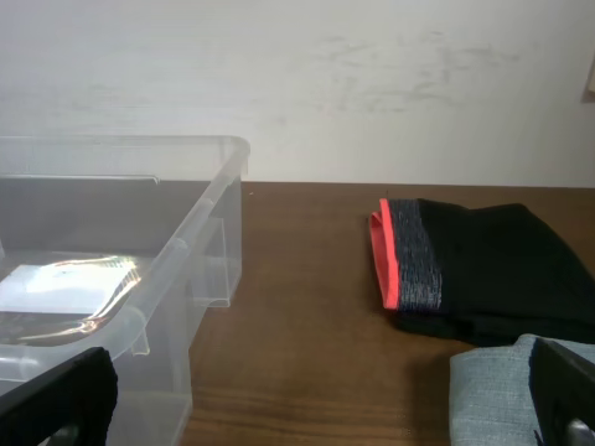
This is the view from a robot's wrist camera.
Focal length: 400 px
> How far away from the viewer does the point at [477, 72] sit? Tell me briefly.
Somewhere near 53.5 centimeters.
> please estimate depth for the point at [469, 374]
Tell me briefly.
Close to 24.2 centimeters.
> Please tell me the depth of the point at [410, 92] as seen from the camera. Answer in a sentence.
It's about 55.5 centimeters away.
